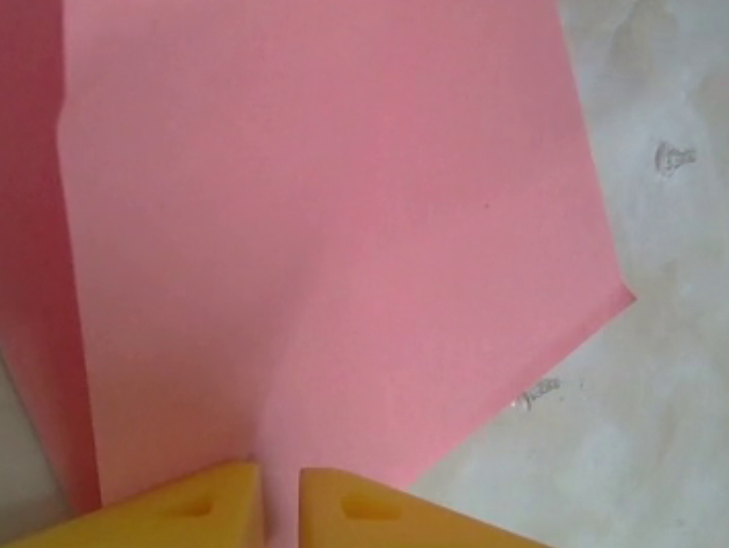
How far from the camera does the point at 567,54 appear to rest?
0.129 metres

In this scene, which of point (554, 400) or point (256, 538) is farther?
point (554, 400)

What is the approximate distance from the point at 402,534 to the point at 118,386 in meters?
0.032

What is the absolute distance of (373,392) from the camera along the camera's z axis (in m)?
0.109

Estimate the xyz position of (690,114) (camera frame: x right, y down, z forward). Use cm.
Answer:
(6.1, -3.0, 15.6)

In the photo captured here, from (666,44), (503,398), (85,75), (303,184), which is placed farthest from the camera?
(666,44)

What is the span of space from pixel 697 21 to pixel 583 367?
6.9 centimetres

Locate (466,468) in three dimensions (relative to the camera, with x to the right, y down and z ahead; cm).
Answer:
(1.5, 2.8, 12.4)

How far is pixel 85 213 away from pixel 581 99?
0.282ft

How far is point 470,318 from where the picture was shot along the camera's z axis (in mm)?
121

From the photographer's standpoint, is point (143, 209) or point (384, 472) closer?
point (143, 209)

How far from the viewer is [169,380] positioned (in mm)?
88

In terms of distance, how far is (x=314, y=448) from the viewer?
10.3 centimetres

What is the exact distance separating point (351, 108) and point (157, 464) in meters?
0.048

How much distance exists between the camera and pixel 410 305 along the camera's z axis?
11.2cm

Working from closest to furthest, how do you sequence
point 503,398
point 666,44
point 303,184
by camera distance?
point 303,184
point 503,398
point 666,44

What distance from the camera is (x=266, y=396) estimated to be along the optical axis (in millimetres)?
98

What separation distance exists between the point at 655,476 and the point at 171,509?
109 millimetres

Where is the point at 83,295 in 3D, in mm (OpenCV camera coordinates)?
(-28, 2, 80)

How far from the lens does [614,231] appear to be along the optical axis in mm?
143

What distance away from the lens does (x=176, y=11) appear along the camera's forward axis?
8.3 cm

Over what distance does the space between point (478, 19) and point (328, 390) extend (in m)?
0.056
